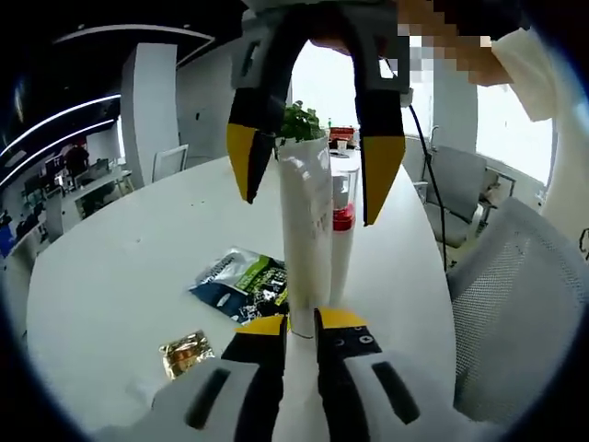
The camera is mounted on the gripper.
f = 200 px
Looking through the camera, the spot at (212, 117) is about 2.63 meters away.
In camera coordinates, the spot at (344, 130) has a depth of 1.50 meters.
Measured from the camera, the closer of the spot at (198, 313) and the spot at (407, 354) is the spot at (407, 354).
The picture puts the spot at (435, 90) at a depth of 1.42 meters.
